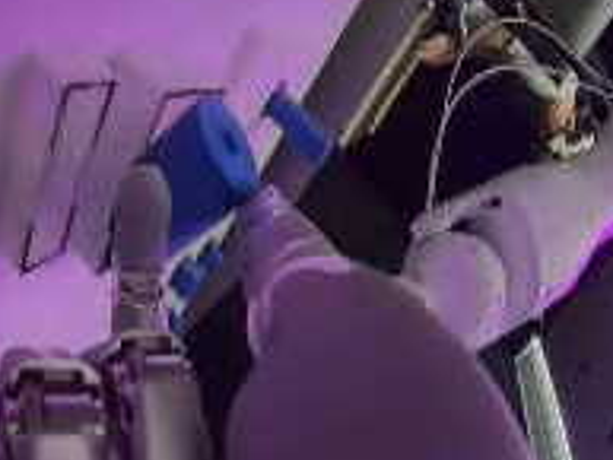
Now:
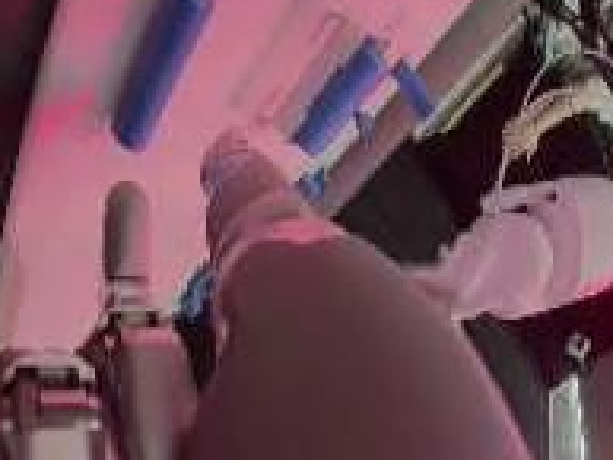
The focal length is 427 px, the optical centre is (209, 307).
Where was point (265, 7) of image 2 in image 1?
out of view
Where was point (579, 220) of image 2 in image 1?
[530, 222]
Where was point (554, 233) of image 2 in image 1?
[502, 246]
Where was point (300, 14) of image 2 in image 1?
[35, 115]
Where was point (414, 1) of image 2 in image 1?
[274, 18]
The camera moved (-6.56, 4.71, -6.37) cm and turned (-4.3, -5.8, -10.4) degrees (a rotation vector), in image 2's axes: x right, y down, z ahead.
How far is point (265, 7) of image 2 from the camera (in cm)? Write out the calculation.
Match in image 1: out of view, so can't triangulate
Depth ~ 15.2 cm
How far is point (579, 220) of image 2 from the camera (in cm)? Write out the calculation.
Match in image 1: (530, 222)
Lens distortion: too large to triangulate
Depth ~ 34.8 cm
